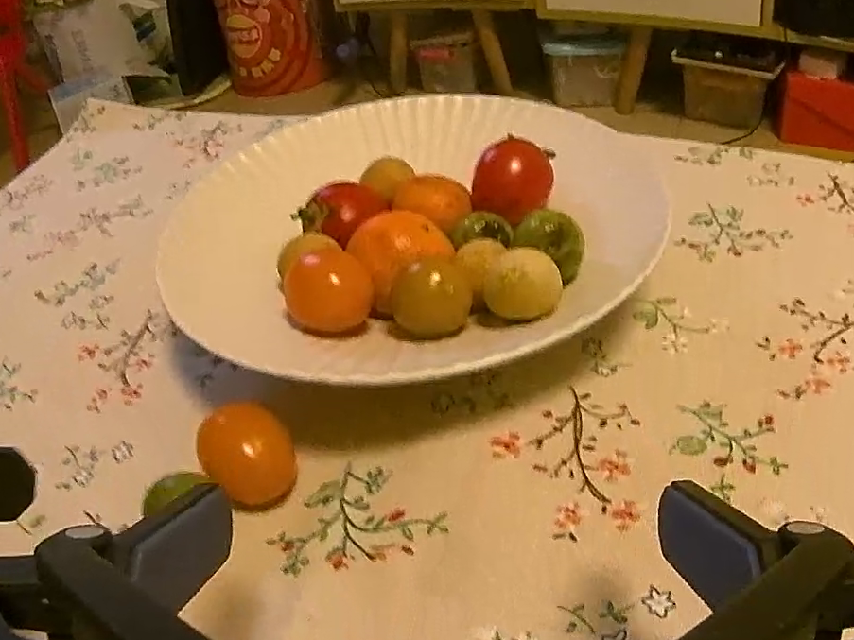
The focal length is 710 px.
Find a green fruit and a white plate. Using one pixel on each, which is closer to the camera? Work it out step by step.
Green fruit: pixel (547, 232), depth ≈ 24.5 cm
White plate: pixel (221, 240), depth ≈ 29.6 cm
Comparison: 24.5 < 29.6
Closer: green fruit
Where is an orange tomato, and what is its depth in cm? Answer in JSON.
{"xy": [248, 453], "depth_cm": 21.6}
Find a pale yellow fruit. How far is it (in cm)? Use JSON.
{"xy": [479, 252], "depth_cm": 25.4}
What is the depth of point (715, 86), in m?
1.093
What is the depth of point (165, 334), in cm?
30.3
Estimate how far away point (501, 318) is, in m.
0.248
